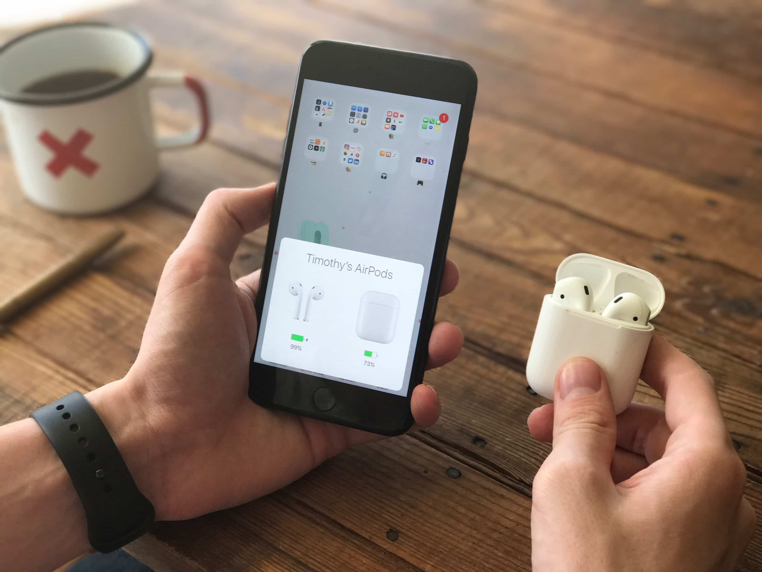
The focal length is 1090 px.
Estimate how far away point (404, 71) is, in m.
0.427
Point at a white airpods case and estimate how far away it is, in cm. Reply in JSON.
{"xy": [595, 327], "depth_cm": 37.6}
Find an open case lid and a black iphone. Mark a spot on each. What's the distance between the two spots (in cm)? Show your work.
Open case lid: pixel (613, 280), depth ≈ 39.2 cm
Black iphone: pixel (359, 233), depth ≈ 42.4 cm
Offset in the image plane ≈ 9.3 cm
Depth offset = 42.4 − 39.2 = 3.2 cm
Straight-line distance = √(offset in the image plane² + depth offset²) = √(9.3² + 3.2²) = 9.8 cm
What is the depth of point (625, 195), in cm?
56.2
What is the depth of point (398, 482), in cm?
41.3
